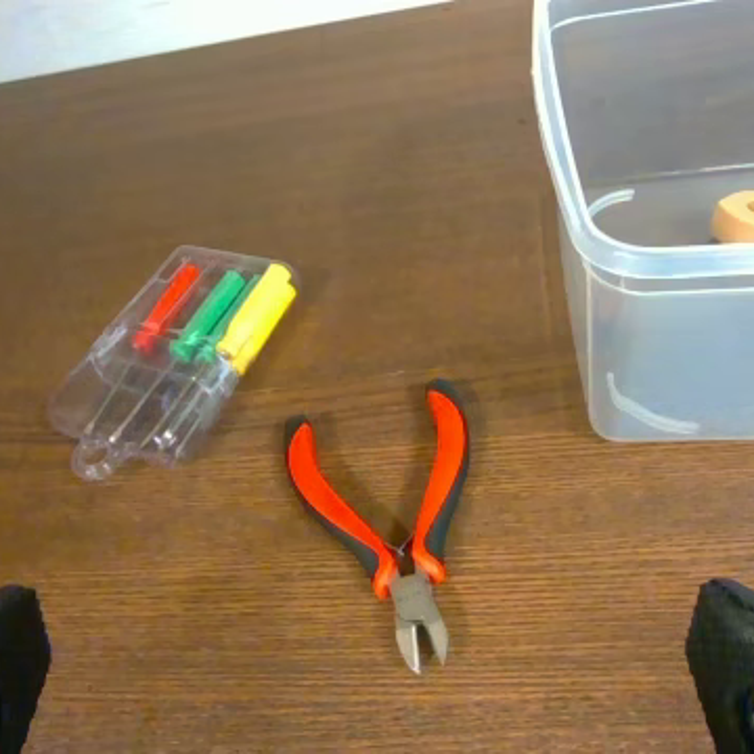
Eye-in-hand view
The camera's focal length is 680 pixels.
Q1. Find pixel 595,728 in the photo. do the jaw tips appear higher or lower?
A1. The jaw tips are higher in the photo.

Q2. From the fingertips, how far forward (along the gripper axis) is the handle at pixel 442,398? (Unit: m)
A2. 0.162 m more.

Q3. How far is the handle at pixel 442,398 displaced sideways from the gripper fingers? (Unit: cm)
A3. It's 2.8 cm right.

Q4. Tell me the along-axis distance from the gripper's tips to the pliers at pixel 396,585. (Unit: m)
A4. 0.098 m ahead.

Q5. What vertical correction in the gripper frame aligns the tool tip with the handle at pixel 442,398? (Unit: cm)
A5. It's 5.0 cm down in the gripper's frame.

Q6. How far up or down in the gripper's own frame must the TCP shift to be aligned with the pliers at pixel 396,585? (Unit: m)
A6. Go 0.085 m down.

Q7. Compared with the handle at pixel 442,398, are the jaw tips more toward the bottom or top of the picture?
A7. The jaw tips are nearer the bottom of the picture than the handle at pixel 442,398.

